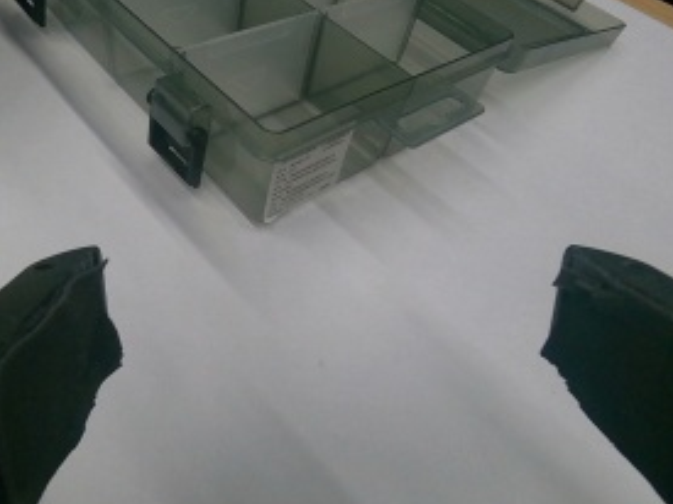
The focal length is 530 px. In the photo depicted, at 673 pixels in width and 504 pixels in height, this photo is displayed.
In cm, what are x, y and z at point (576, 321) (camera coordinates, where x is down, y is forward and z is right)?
(1.1, 9.2, 3.9)

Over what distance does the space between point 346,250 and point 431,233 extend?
0.04 metres

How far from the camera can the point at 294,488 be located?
13.5 centimetres

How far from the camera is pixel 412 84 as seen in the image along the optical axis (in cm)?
18.1

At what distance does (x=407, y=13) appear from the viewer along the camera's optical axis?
240 mm

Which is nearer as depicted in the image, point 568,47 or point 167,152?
point 167,152

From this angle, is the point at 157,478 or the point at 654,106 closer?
the point at 157,478

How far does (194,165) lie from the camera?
0.17 metres

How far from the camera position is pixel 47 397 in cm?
6.6

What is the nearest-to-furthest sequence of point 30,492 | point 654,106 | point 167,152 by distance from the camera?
point 30,492, point 167,152, point 654,106

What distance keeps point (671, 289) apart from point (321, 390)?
9.5 cm

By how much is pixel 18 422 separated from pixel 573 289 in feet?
0.28

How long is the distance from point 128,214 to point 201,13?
0.10 meters

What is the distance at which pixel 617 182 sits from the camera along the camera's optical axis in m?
0.24

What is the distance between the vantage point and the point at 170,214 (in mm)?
178

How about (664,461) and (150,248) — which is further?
(150,248)

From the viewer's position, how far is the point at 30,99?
196 mm

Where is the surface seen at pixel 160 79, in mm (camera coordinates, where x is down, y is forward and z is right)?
(-56, 165, -57)

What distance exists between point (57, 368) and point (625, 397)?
0.08 meters

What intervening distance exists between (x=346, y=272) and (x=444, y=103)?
74mm

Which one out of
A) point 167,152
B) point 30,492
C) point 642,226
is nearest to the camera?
point 30,492

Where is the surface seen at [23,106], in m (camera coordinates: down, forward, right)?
(-0.057, 0.193, -0.121)

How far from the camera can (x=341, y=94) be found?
21.1cm
